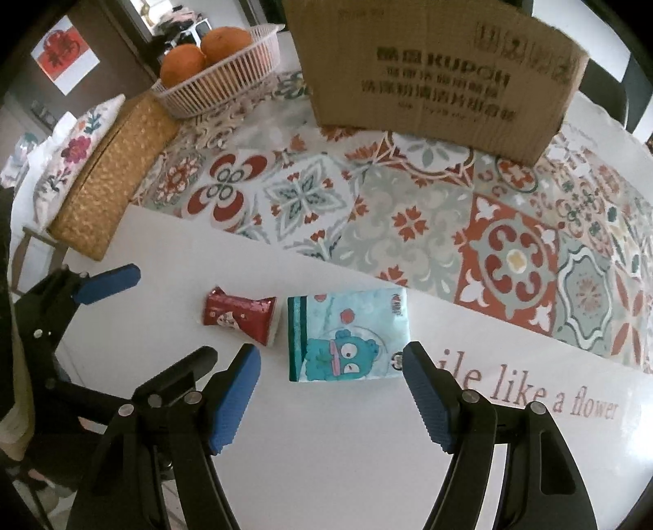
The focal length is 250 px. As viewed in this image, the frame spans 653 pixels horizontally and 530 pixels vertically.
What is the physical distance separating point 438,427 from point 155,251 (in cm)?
28.7

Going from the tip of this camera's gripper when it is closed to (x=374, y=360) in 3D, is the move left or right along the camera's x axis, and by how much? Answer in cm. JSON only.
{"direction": "right", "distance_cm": 2.3}

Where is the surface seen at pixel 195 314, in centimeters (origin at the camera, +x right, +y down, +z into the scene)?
(-11.5, 2.9, 19.2)

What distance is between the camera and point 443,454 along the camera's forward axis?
12.8cm

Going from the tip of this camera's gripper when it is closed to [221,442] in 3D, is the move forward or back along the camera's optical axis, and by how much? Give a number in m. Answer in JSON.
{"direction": "back", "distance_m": 0.066}

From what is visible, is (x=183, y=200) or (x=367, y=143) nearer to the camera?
(x=367, y=143)

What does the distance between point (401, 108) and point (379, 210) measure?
0.100m

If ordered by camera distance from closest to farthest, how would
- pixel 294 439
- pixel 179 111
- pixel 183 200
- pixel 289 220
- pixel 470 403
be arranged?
1. pixel 470 403
2. pixel 294 439
3. pixel 289 220
4. pixel 183 200
5. pixel 179 111

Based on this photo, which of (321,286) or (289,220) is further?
(289,220)

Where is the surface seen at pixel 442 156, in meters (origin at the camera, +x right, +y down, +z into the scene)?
(0.103, -0.115, 0.196)

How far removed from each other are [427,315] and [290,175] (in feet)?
0.551

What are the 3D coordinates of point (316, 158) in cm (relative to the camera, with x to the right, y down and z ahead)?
(-1.3, -11.5, 21.7)

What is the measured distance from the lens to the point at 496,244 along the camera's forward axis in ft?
0.540

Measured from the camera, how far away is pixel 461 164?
191 mm

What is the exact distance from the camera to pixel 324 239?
190 mm

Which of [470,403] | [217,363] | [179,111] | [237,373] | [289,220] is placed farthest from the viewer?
[179,111]

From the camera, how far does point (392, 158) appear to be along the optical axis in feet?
0.669

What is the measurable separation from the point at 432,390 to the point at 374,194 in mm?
160

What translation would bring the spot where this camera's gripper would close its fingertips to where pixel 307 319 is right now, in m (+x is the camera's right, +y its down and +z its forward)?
(-0.014, -0.014, 0.016)

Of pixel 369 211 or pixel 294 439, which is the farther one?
pixel 369 211

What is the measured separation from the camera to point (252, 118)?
0.866 feet

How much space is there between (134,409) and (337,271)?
0.496 feet

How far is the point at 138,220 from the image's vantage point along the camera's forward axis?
251mm

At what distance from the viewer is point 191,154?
0.875 ft

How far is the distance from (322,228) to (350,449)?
6.47 inches

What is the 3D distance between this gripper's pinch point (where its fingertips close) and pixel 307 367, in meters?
0.021

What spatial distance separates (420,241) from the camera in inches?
6.94
